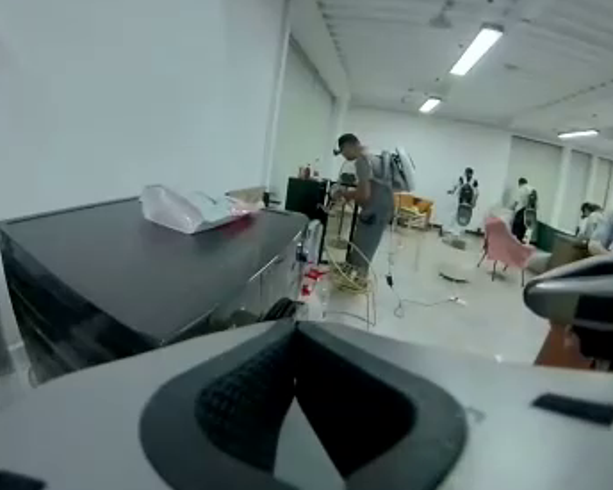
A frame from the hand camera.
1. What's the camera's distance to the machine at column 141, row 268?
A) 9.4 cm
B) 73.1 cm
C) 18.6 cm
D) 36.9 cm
D)
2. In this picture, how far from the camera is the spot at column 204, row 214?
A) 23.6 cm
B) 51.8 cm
B)
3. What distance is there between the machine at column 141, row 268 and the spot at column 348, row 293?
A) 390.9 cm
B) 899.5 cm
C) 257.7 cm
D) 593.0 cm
C)
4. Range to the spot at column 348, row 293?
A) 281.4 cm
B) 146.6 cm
A)
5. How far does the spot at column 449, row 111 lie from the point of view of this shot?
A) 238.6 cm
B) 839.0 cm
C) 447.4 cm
C)
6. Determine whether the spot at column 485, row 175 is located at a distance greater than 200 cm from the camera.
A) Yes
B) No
A)
